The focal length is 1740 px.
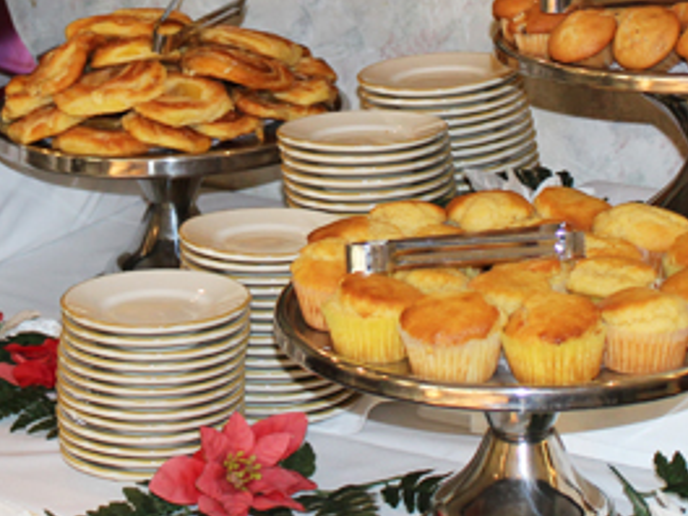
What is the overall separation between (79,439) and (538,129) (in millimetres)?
738

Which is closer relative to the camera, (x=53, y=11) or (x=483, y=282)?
(x=483, y=282)

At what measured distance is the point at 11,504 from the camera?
4.09 ft

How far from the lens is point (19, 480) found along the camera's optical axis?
1.28m

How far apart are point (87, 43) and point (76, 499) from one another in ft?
1.70

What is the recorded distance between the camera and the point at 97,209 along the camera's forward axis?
6.25 feet

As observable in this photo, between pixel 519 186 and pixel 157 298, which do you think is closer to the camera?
pixel 157 298

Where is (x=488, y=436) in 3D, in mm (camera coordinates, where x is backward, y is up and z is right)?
(-1190, -119, 95)

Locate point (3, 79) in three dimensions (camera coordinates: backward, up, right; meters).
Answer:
(-1.99, 0.21, -0.39)

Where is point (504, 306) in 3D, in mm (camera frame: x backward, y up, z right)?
(-1087, -29, 97)

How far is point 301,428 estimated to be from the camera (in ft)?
4.05

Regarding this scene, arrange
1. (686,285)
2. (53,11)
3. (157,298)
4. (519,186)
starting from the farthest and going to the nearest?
(53,11), (519,186), (157,298), (686,285)

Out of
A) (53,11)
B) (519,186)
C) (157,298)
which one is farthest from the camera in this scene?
(53,11)

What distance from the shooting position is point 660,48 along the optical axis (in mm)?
1319

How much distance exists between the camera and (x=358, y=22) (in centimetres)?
187

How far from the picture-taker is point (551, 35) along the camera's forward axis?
136 centimetres

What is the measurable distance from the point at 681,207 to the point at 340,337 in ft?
1.49

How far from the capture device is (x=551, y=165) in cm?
185

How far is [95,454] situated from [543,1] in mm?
492

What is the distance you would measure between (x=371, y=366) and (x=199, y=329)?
0.19 meters

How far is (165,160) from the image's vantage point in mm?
1499

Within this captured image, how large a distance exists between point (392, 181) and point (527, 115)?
254 millimetres

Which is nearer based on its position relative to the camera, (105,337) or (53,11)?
(105,337)
